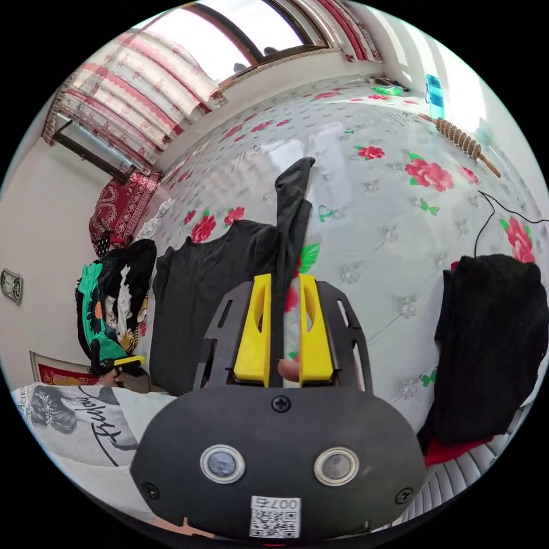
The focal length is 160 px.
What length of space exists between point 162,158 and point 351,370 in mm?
2456

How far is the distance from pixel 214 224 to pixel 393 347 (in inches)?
24.79

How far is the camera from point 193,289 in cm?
46.7

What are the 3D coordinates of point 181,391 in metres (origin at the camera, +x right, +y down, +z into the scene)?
(-0.287, 0.343, 0.380)

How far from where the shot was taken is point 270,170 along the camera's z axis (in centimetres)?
51.0

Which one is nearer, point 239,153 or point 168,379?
point 168,379

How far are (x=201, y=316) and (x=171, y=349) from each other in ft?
0.629

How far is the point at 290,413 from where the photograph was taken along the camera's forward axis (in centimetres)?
4.2

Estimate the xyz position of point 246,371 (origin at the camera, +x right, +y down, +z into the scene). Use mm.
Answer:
(-11, 38, 60)

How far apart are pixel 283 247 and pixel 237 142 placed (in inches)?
37.62

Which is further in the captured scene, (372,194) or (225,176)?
(225,176)

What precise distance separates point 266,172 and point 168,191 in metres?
1.183

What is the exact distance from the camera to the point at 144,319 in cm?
60.6

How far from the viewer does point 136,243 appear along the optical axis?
84.4 cm

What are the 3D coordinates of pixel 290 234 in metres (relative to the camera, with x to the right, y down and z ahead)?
(0.040, -0.109, 0.364)

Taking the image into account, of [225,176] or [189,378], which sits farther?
[225,176]

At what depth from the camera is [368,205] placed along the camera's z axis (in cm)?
30.7

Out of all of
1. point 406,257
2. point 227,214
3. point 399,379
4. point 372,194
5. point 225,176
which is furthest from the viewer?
point 225,176

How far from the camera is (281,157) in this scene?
0.510 meters

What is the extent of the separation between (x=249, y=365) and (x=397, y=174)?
0.517 meters

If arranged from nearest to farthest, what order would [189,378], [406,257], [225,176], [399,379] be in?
[399,379] → [406,257] → [189,378] → [225,176]

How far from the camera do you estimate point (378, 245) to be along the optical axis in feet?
0.905

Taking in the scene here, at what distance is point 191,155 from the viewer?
1.249m
